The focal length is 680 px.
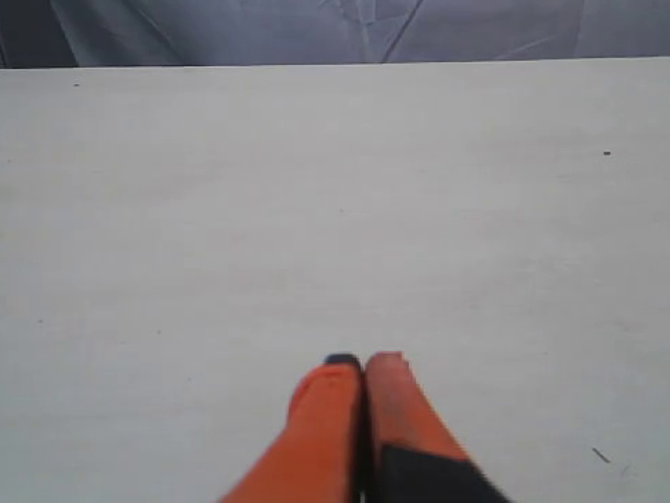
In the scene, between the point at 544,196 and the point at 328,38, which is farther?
the point at 328,38

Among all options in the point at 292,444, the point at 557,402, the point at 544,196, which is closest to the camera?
the point at 292,444

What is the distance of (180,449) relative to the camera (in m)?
0.32

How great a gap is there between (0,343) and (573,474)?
0.958ft

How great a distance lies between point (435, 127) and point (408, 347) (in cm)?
26.0

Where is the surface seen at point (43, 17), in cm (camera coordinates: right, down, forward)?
(-39.5, -31.8, 93.2)

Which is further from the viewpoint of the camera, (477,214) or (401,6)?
(401,6)

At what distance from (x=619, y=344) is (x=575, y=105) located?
0.31 metres

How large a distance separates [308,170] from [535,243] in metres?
0.18

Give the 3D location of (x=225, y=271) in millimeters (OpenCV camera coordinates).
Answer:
(-66, 12, 415)

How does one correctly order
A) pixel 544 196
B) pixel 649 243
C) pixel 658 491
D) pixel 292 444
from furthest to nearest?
1. pixel 544 196
2. pixel 649 243
3. pixel 658 491
4. pixel 292 444

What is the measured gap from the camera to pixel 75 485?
0.990 feet

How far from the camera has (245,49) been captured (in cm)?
82.4

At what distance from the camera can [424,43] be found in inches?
31.57

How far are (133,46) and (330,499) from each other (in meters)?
0.94

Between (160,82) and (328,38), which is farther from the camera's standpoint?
(328,38)

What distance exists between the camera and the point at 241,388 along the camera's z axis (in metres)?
0.34

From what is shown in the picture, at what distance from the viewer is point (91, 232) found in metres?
0.45

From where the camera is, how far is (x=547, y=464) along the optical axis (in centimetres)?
30.6

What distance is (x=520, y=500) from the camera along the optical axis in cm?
29.3

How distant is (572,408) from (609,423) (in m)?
0.02

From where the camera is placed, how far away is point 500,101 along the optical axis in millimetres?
608

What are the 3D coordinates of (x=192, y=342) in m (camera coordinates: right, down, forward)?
(-0.076, 0.048, 0.368)
